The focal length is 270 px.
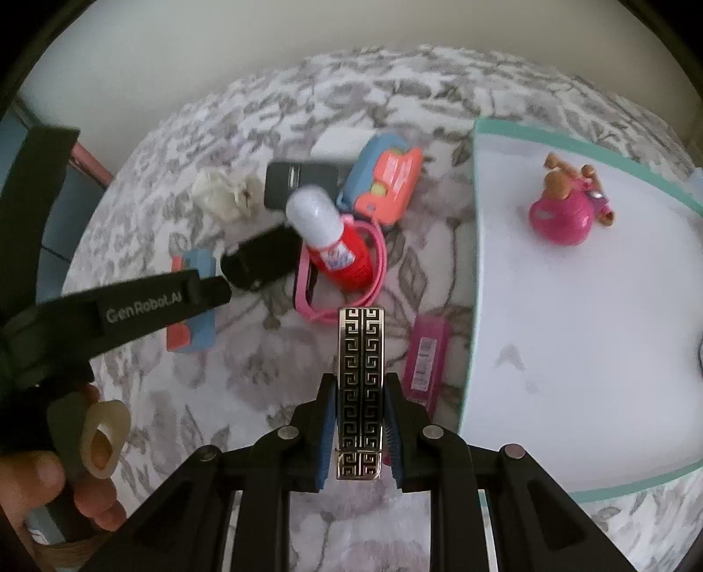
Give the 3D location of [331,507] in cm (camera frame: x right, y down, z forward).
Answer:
(-1.4, 11.6, 12.8)

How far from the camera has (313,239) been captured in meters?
0.113

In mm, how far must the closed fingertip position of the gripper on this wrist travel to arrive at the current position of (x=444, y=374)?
47

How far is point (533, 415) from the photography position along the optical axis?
0.115 m

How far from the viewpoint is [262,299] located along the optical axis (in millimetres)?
181

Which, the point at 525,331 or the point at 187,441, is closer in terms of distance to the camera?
the point at 525,331

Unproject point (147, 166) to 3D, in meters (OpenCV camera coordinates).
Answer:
(-0.427, -0.293, 0.370)

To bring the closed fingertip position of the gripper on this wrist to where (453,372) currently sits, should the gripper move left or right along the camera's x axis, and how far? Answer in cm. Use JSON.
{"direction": "right", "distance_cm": 5.1}

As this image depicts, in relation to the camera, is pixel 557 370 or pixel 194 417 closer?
pixel 557 370

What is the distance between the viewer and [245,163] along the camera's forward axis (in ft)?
0.798

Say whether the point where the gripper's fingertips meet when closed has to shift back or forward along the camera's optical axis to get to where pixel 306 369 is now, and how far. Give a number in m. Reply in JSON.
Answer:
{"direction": "forward", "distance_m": 0.029}

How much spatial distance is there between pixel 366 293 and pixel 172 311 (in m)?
0.100

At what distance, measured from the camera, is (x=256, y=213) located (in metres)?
0.211

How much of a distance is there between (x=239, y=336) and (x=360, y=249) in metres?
0.107

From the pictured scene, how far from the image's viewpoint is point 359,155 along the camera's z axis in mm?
161

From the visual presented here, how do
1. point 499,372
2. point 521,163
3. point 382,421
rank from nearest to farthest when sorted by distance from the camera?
1. point 382,421
2. point 499,372
3. point 521,163

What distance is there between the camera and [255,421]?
156 mm

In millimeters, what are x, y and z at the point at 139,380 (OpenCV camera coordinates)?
(-215, 69, 197)

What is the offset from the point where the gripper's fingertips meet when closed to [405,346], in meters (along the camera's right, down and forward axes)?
(0.026, -0.016, 0.019)

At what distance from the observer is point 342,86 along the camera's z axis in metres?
0.252

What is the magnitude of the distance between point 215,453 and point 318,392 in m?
0.046

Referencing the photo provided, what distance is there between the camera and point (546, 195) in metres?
0.115

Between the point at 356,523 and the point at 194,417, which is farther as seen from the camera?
the point at 194,417

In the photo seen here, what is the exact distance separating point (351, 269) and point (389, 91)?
0.239 m

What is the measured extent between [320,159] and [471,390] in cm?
18.9

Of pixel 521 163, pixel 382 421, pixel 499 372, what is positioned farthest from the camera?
pixel 521 163
